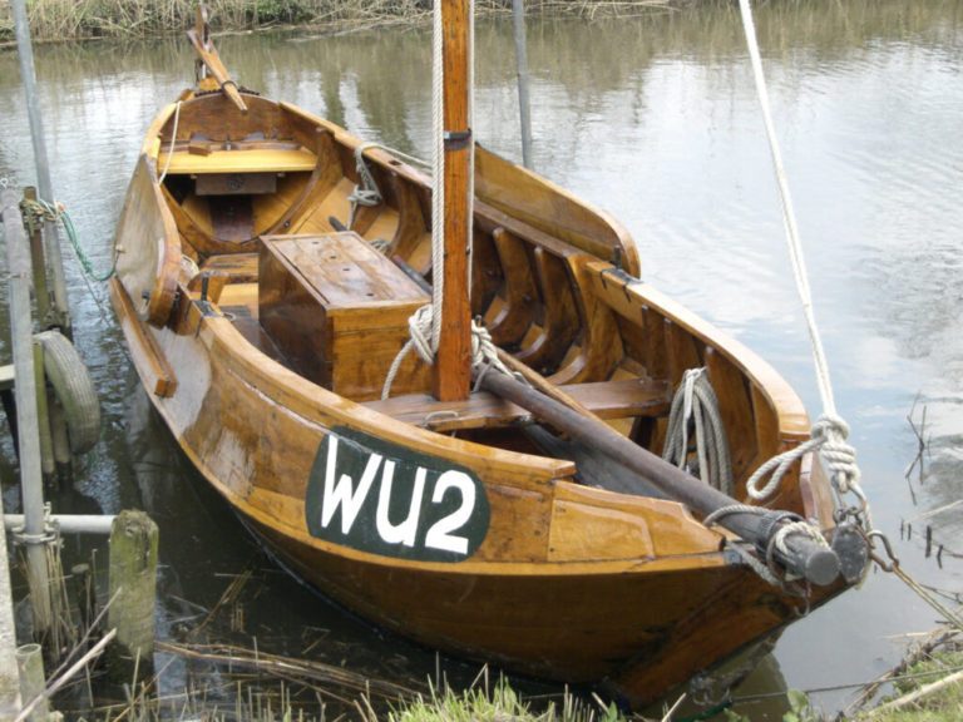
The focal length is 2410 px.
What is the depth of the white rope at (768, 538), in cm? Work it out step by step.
Edge pixels: (720, 507), (837, 578)
Physical span ~ 37.2 cm
Span in the image = sqrt((837 - 720)**2 + (578 - 507)**2) = 137 px
Distance from the camera = focal length * physical span / span in the image = 2410 * 37.2 / 137 = 654.4 cm
